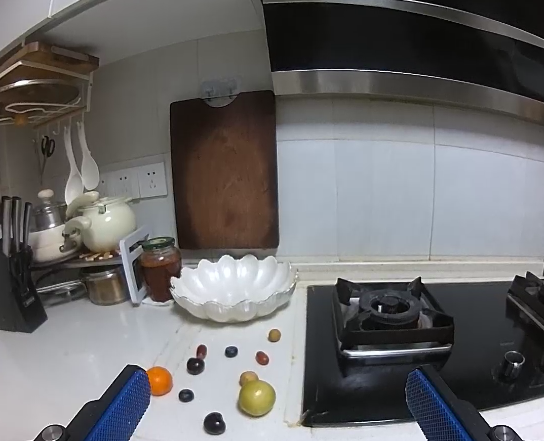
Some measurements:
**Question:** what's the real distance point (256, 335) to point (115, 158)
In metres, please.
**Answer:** 0.632m

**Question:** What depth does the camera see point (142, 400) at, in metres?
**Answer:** 0.091m

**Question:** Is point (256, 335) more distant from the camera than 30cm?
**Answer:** Yes

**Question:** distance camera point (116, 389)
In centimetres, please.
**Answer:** 8.1cm

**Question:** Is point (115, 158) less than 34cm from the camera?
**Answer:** No

